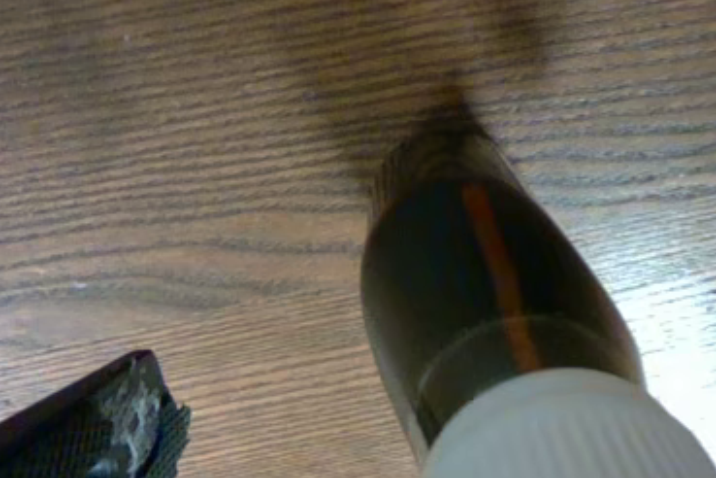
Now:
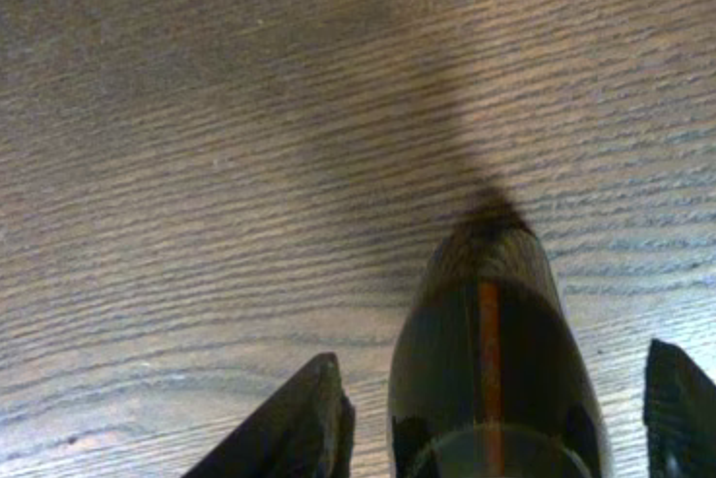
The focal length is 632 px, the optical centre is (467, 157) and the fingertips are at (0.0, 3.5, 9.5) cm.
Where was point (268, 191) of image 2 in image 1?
[192, 76]
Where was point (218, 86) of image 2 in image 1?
out of view
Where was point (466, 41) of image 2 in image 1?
out of view
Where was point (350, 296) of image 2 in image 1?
[285, 198]
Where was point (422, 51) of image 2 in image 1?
out of view
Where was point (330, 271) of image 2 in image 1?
[263, 169]
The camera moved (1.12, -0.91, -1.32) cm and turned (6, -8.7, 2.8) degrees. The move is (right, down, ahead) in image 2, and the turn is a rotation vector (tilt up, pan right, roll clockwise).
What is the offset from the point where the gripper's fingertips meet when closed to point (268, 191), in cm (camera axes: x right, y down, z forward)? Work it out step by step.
In image 1: (192, 76)
Lens distortion: small
Corrected for the turn = (192, 76) rotated by (-6, 8.7, -2.8) degrees = (299, 156)
Parallax in y = 156 − 191 = -35 px
Pixels from centre = 156 − 157 = -1 px
Depth = (focal length × move down − pixels from centre × move ahead) / parallax = (632 × (-0.91) − (-1) × (-1.32)) / (-35) = (-575.12 − 1.32) / (-35) = -576.44 / (-35) = 16.5 cm
Right of the camera = (x − centre x) × depth / focal length = (268 − 467) × 16.5 / 632 = -5.2 cm
Down from the camera = (y − centre y) × depth / focal length = (191 − 157) × 16.5 / 632 = 0.9 cm
From the fingertips = (right, down, depth) − fingertips = (-5.2, 0.9, 16.5) − (0.0, 3.5, 9.5) = (-5.2, -2.6, 7.0) cm
Is that point where the fingertips would close? no
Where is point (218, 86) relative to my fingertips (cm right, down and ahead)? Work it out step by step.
In image 1: out of view, so can't triangulate
Estimated depth ≈ 15.9 cm
Right of the camera = (x − centre x) × depth / focal length = (218 − 467) × 15.9 / 632 = -6.3 cm
Down from the camera = (y − centre y) × depth / focal length = (86 − 157) × 15.9 / 632 = -1.8 cm
From the fingertips = (right, down, depth) − fingertips = (-6.3, -1.8, 15.9) − (0.0, 3.5, 9.5) = (-6.3, -5.3, 6.4) cm
Is that point where the fingertips would close? no
